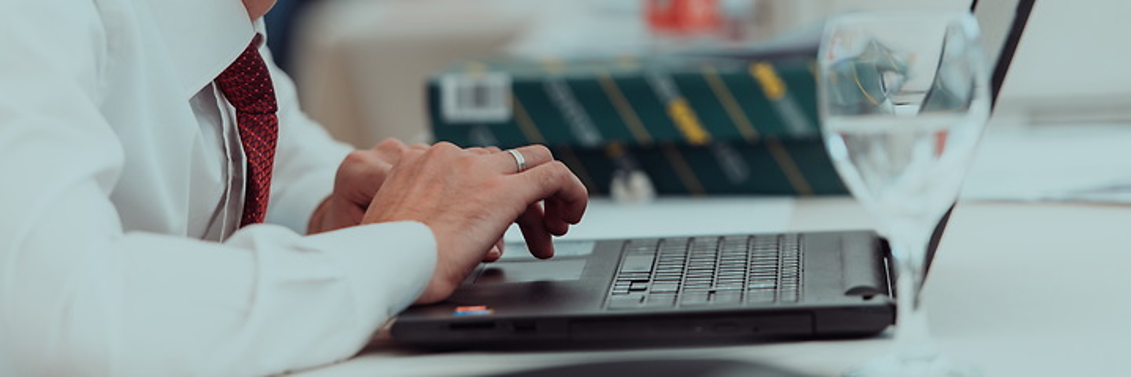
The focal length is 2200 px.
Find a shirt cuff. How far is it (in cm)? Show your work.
Position in the image: (383, 264)
Edges: (309, 237), (430, 280)
Apparent size = √((430 − 309)² + (280 − 237)²) = 128 px
True size ≈ 7.3 cm
Distance = focal length × true size ÷ apparent size = 2200 × 7.3 ÷ 128 = 125.5 cm
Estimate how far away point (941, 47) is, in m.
1.086
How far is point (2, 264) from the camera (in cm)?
117.2
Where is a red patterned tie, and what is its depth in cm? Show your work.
Position in the image: (254, 124)
Edges: (255, 35), (260, 222)
Apparent size = √((260 − 255)² + (222 − 35)²) = 187 px
True size ≈ 12.8 cm
Distance = focal length × true size ÷ apparent size = 2200 × 12.8 ÷ 187 = 150.6 cm
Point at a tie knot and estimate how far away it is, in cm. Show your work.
Position in the image: (249, 82)
Edges: (254, 112), (255, 35)
Apparent size = √((255 − 254)² + (112 − 35)²) = 77 px
True size ≈ 5.3 cm
Distance = focal length × true size ÷ apparent size = 2200 × 5.3 ÷ 77 = 151.4 cm
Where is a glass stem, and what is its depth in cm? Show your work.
Position in the image: (909, 300)
Edges: (908, 230), (914, 363)
Apparent size = √((914 − 908)² + (363 − 230)²) = 133 px
True size ≈ 6.8 cm
Distance = focal length × true size ÷ apparent size = 2200 × 6.8 ÷ 133 = 112.5 cm
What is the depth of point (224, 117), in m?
1.515
